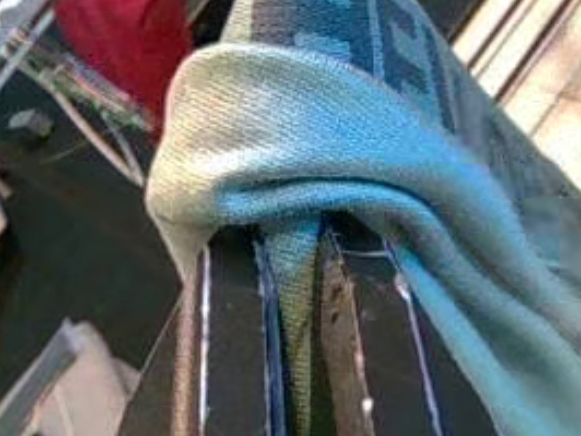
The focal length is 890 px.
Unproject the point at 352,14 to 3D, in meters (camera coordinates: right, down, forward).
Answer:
(0.009, -0.029, 0.124)

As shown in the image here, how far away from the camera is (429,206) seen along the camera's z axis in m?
0.112

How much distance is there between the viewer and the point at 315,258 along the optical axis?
97 millimetres

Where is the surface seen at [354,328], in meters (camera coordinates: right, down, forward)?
(0.006, 0.010, 0.083)

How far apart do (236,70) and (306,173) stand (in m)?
0.015

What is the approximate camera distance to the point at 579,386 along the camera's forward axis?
0.129 metres

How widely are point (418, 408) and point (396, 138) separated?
0.127ft

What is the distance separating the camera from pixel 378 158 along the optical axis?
0.339ft

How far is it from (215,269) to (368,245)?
16 millimetres

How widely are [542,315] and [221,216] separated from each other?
5.8cm

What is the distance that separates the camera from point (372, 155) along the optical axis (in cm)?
10.2

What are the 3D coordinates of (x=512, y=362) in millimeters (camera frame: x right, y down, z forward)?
(29, 19, 124)

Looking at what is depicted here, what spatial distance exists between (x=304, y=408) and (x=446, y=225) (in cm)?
3.4

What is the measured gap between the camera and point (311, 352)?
9.4 centimetres

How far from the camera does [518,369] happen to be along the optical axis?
0.124 metres

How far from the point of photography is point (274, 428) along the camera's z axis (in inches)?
2.97

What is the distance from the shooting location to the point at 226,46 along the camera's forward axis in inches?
4.15

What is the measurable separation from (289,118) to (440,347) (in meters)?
0.031
